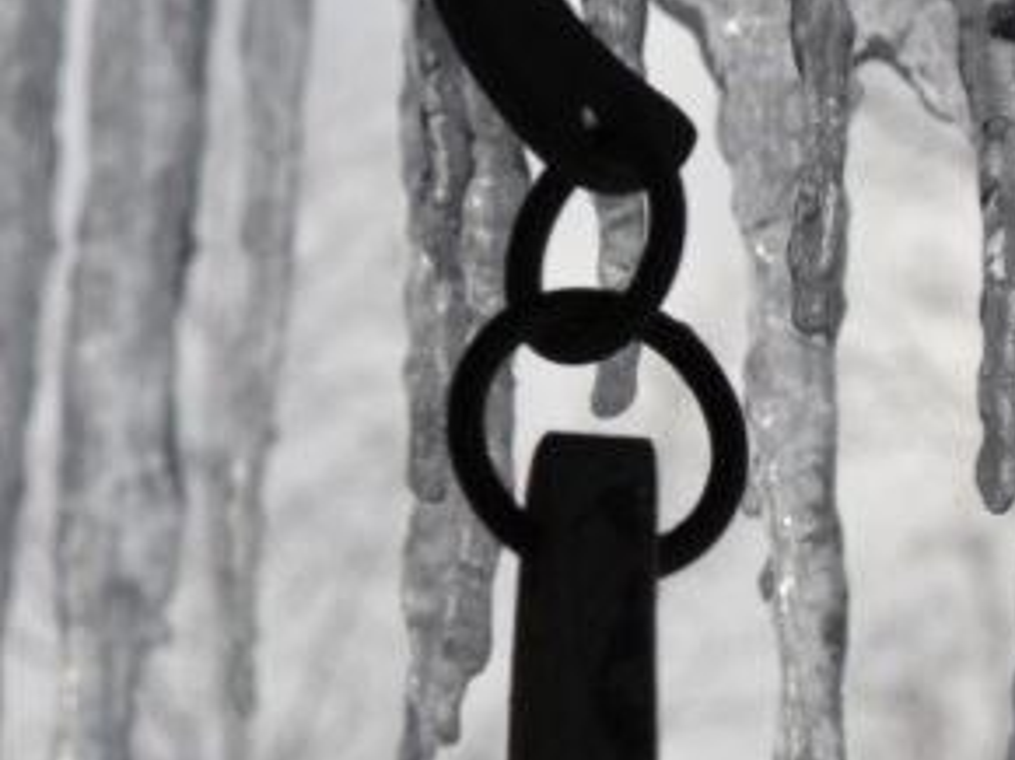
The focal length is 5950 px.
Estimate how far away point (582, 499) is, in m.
0.573
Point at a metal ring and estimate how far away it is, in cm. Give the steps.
Location: (659, 344)
Opposite edges: (446, 404), (747, 453)
Apparent span = √((747 − 446)² + (453 − 404)²) = 305 px
Real span ≈ 3.1 cm
Distance from the camera = focal length × real span ÷ apparent span = 5950 × 3.1 ÷ 305 = 60.5 cm
